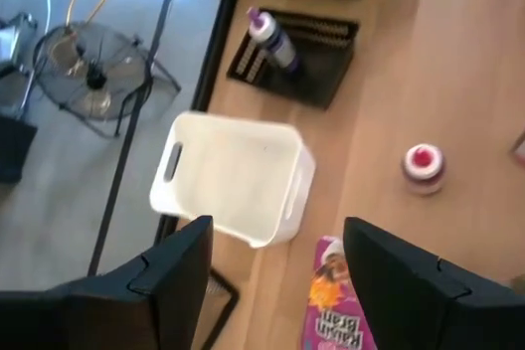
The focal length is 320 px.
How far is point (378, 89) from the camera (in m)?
0.402
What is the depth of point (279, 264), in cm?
41.3
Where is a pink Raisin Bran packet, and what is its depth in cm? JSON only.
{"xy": [336, 326], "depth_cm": 32.6}
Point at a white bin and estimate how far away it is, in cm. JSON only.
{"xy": [241, 179], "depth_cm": 46.3}
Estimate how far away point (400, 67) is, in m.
0.395
